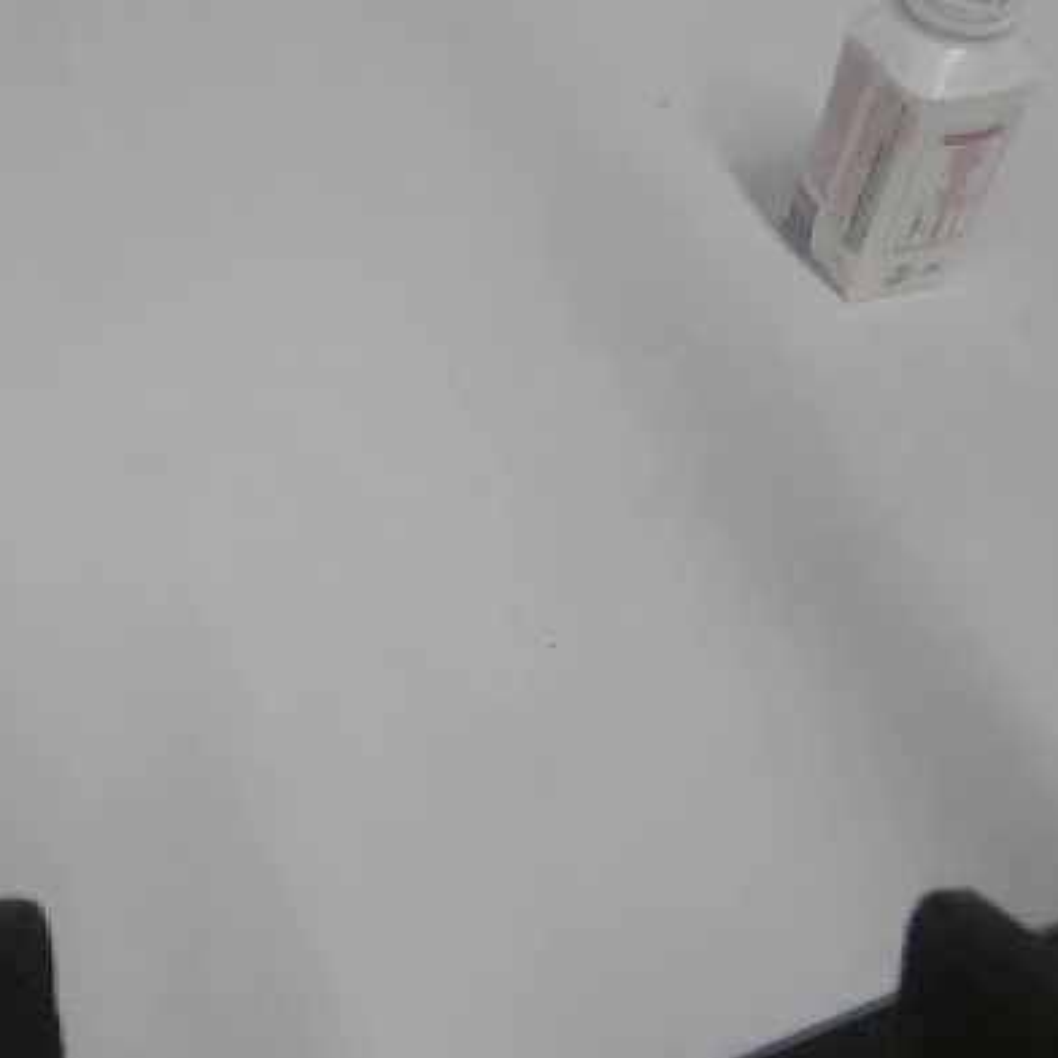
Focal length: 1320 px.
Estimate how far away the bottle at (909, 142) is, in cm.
48.9
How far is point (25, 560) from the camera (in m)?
0.438
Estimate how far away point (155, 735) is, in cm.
40.1
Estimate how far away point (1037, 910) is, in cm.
38.2
